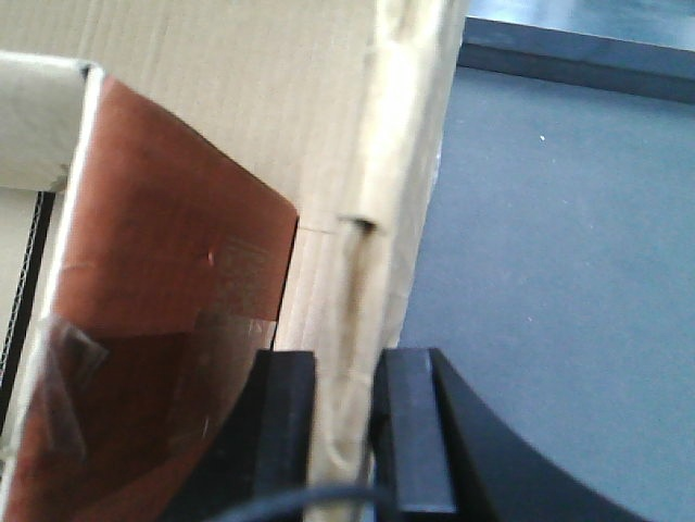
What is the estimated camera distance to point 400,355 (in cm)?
10.0

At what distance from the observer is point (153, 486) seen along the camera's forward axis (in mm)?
156

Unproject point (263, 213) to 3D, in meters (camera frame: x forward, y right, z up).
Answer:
(0.201, -0.032, 0.011)

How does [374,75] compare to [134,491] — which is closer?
[374,75]

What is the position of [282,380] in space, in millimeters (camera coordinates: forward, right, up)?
(95, -11, -24)

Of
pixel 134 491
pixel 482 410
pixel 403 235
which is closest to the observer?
pixel 482 410

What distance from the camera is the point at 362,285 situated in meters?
0.091

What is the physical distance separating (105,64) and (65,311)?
0.216m

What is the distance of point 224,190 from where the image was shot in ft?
0.538

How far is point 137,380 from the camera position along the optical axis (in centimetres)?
13.4

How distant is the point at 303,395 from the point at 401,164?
42 millimetres

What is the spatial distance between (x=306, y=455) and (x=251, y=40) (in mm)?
240

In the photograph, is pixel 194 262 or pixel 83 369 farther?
pixel 194 262

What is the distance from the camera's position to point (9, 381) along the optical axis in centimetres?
24.7

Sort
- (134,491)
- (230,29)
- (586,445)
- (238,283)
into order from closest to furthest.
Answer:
1. (134,491)
2. (238,283)
3. (230,29)
4. (586,445)

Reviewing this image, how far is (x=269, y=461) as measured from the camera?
0.076 metres

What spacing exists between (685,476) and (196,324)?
487 mm

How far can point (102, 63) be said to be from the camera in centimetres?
28.0

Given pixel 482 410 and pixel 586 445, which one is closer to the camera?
pixel 482 410

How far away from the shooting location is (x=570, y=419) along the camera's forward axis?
19.58 inches

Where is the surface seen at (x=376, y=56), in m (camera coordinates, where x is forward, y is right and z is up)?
(0.089, 0.005, 0.031)

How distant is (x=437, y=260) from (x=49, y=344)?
1.477ft

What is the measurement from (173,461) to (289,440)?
0.104 meters
